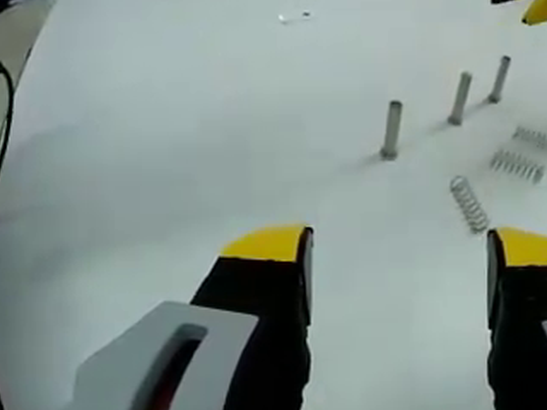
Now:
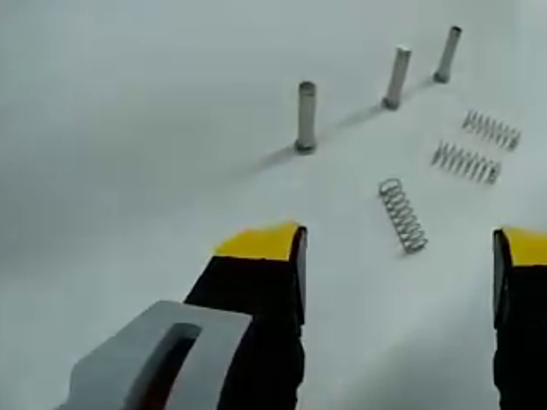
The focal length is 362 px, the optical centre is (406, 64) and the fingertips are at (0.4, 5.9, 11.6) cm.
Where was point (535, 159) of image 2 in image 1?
out of view
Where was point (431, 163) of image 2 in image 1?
[490, 166]
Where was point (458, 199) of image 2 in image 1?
[512, 193]
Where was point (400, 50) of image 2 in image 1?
[464, 74]
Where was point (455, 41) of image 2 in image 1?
[505, 68]
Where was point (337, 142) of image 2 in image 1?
[415, 150]
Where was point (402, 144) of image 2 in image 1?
[466, 151]
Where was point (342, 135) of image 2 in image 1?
[420, 145]
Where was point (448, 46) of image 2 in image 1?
[500, 73]
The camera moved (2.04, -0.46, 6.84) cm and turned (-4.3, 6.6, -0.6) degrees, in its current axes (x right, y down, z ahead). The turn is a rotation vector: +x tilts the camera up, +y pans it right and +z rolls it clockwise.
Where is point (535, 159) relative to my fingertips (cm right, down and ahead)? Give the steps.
Same point in image 1: out of view, so can't triangulate
Estimated depth ≈ 29.6 cm
Right of the camera ≈ 11.4 cm
Down from the camera ≈ 8.4 cm
From the fingertips = (right, down, depth) - fingertips = (11.4, 8.4, 29.6) - (0.4, 5.9, 11.6) = (11.0, 2.5, 18.0) cm
Between the fingers? no
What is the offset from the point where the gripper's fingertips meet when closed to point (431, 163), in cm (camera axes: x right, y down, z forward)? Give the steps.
Same point in image 1: (490, 166)
Lens distortion: too large to triangulate
Estimated depth ≈ 27.3 cm
Right of the camera ≈ 2.0 cm
Down from the camera ≈ 7.7 cm
From the fingertips = (right, down, depth) - fingertips = (2.0, 7.7, 27.3) - (0.4, 5.9, 11.6) = (1.6, 1.8, 15.7) cm
Between the fingers? no
